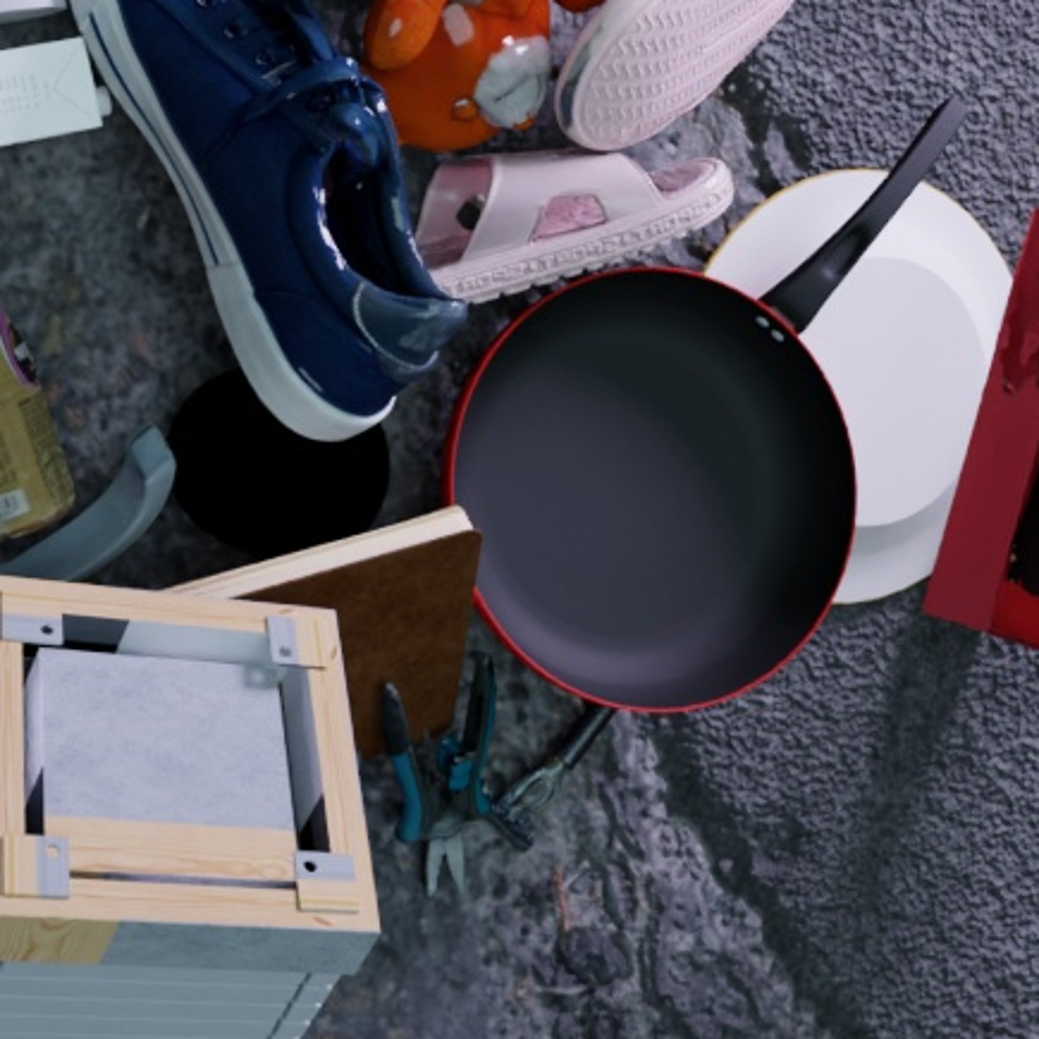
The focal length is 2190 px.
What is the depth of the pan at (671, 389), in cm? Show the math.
Opposite edges: (956, 100), (517, 658)
Physical span ≈ 34.7 cm
Span in pixels = √((956 − 517)² + (658 − 100)²) = 710 px
Depth = focal length × physical span ÷ span in pixels = 2190 × 34.7 ÷ 710 = 107.0 cm
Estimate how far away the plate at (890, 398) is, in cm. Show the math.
Opposite edges: (778, 191), (929, 576)
Physical span ≈ 21.7 cm
Span in pixels = √((929 − 778)² + (576 − 191)²) = 414 px
Depth = focal length × physical span ÷ span in pixels = 2190 × 21.7 ÷ 414 = 114.8 cm
